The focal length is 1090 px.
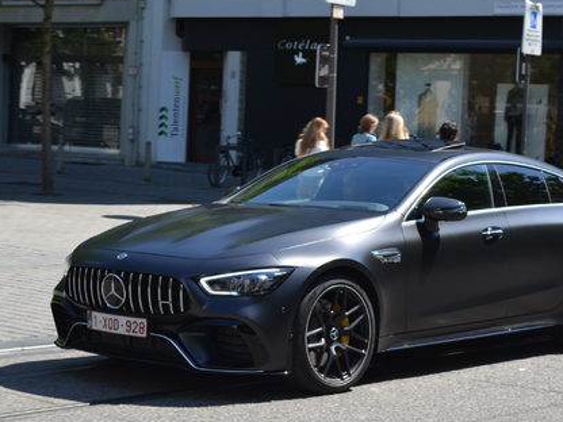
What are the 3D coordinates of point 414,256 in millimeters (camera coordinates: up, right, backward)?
(-274, 806, -6609)

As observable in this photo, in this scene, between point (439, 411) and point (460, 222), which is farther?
point (460, 222)

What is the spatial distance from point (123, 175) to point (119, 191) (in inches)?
197

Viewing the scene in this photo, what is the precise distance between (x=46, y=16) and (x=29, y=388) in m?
14.3

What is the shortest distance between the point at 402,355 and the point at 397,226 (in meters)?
1.48

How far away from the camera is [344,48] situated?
26.7m

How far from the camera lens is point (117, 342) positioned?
613 centimetres

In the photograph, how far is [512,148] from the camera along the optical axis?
81.9ft

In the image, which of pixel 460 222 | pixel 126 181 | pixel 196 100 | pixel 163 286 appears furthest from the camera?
pixel 196 100

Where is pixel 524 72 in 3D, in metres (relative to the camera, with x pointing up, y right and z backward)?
(1.92, 3.36, -15.13)

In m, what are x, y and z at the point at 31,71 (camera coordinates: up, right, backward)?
(4.28, -7.62, -33.08)

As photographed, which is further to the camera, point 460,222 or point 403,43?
point 403,43

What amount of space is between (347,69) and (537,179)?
19.1 m

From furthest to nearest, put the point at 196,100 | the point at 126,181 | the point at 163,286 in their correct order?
the point at 196,100, the point at 126,181, the point at 163,286

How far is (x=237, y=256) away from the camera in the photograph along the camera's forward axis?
592 centimetres

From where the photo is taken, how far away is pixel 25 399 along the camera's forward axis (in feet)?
19.6

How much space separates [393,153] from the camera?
24.5 feet

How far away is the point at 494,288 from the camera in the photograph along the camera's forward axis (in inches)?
282

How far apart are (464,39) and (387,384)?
19.3 meters

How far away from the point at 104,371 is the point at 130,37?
2393cm

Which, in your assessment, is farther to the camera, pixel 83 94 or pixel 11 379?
pixel 83 94

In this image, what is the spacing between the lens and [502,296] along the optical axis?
284 inches

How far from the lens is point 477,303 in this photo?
23.1 feet
